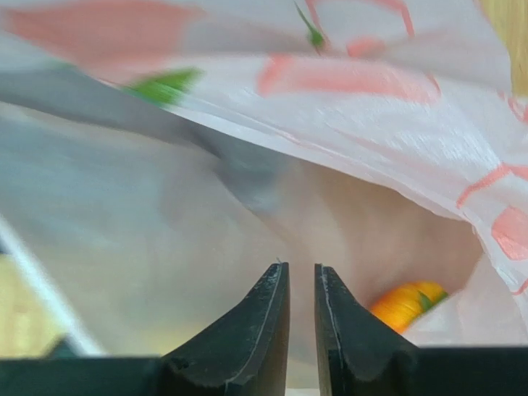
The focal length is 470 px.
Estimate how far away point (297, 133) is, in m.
0.205
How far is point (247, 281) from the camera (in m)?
0.327
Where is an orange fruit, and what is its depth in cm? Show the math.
Location: (407, 302)
Edges: (396, 287), (420, 316)
Size in the image = sqrt((420 - 396)^2 + (316 - 287)^2) = 38 px
Real size ≈ 2.7 cm
Distance = focal length * real size / size in the image = 470 * 2.7 / 38 = 33.4 cm
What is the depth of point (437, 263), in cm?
37.0
